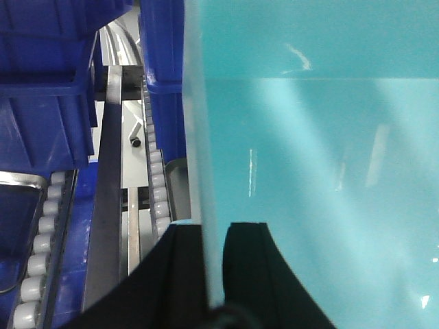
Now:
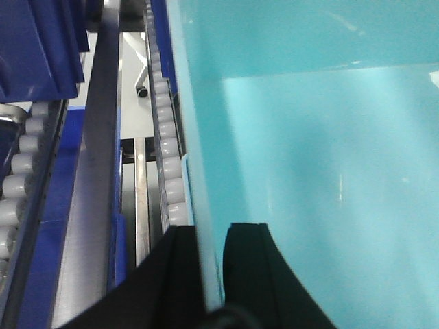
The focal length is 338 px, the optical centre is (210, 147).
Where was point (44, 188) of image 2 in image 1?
[63, 244]
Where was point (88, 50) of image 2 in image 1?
[97, 125]
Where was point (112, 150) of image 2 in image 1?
[118, 213]
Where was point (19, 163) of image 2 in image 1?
[44, 224]
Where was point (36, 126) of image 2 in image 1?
[55, 192]
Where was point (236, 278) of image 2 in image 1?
on the gripper
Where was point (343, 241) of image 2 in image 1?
hidden
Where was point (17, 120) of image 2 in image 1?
[39, 187]
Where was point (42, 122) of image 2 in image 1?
[61, 188]
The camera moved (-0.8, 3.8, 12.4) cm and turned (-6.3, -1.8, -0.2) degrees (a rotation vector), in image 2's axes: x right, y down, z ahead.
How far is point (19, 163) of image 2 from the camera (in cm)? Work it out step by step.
In image 1: (44, 224)
Lens distortion: small
With the camera's turn undone = (44, 224) rotated by (6.3, 1.8, 0.2) degrees = (60, 184)
Disparity in x = 60 − 19 = 41 px
Pixels from centre = 60 − 210 = -150 px
Depth = (focal length × move right − pixels from centre × move ahead) / disparity = (338 × (-0.8) − (-150) × 12.4) / 41 = (-270.4 − (-1860)) / 41 = 1589.6 / 41 = 38.8 cm
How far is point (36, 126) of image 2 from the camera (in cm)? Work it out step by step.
In image 1: (55, 192)
Lens distortion: small
With the camera's turn undone = (55, 192) rotated by (6.3, 1.8, 0.2) degrees = (69, 154)
Disparity in x = 69 − 36 = 33 px
Pixels from centre = 69 − 210 = -141 px
Depth = (focal length × move right − pixels from centre × move ahead) / disparity = (338 × (-0.8) − (-141) × 12.4) / 33 = (-270.4 − (-1748.4)) / 33 = 1478 / 33 = 44.8 cm
